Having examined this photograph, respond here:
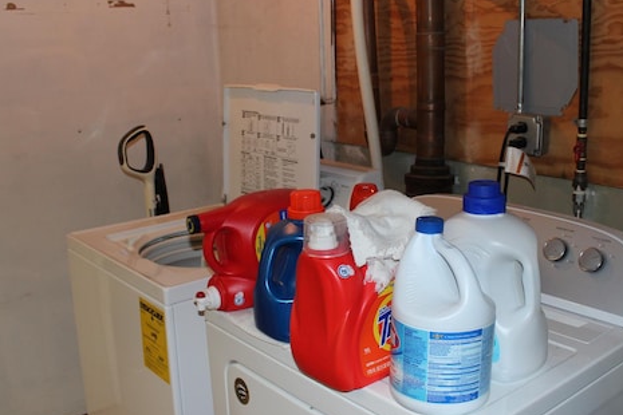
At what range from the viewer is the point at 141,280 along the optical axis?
63.6 inches

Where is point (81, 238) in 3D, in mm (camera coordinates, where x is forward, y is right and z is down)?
(1915, -629, 85)

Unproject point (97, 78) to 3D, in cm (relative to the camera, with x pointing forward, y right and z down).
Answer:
(268, -83, -50)

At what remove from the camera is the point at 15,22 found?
249cm

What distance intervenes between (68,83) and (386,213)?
1.88 meters

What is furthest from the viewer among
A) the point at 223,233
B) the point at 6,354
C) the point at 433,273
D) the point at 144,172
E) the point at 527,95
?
the point at 6,354

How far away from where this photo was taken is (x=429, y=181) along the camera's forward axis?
1971 millimetres

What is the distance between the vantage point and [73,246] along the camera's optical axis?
6.35ft

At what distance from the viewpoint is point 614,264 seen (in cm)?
124

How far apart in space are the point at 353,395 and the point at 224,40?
82.7 inches

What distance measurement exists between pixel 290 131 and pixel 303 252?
87 centimetres

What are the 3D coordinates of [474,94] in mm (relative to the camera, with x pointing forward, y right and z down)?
(1940, 468, -324)

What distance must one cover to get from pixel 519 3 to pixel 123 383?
1.43 meters

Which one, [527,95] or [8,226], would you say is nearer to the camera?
[527,95]

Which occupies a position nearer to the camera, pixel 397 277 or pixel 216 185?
pixel 397 277

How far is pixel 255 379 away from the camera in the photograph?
1.29 metres

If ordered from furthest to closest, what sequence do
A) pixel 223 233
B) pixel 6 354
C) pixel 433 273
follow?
pixel 6 354, pixel 223 233, pixel 433 273

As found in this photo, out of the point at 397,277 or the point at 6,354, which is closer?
the point at 397,277

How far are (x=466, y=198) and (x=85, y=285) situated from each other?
1.22 metres

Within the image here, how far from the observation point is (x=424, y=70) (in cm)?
195

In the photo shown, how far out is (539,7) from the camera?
67.7 inches

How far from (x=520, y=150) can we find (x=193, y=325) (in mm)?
916

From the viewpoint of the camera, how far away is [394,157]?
2243 mm
